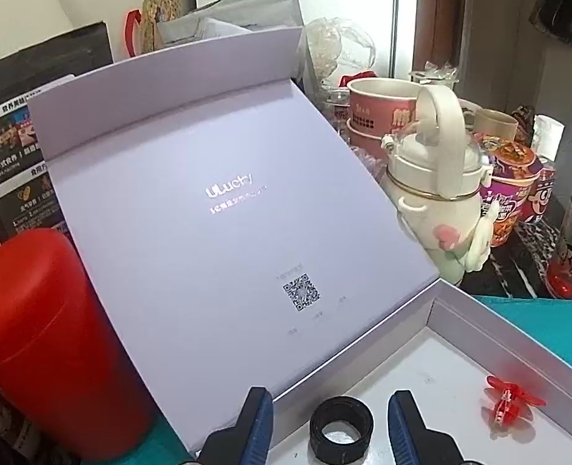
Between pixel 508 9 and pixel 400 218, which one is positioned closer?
pixel 400 218

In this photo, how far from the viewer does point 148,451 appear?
234 millimetres

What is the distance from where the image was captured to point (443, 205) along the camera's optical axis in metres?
0.28

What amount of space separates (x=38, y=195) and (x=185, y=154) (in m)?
0.12

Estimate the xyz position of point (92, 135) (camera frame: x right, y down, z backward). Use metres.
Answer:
(-0.142, -0.075, -0.250)

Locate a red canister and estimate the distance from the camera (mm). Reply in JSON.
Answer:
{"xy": [42, 339], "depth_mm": 169}

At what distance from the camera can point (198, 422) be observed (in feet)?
0.61

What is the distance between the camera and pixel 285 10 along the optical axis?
0.42m

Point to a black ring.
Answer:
(341, 431)

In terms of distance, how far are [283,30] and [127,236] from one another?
0.671 ft

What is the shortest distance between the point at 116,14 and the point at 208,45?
484 millimetres

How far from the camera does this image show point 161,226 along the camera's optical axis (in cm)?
23.6

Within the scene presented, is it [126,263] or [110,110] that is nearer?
[126,263]

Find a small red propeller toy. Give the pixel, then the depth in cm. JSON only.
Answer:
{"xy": [506, 399], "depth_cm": 21.9}

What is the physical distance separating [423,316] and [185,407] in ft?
0.65

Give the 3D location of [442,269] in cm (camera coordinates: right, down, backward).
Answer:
(12.9, 2.8, -29.7)

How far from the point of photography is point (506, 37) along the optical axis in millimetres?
2352

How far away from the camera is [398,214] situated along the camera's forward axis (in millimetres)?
294

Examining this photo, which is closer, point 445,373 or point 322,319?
point 322,319

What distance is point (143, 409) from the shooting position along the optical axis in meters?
0.24
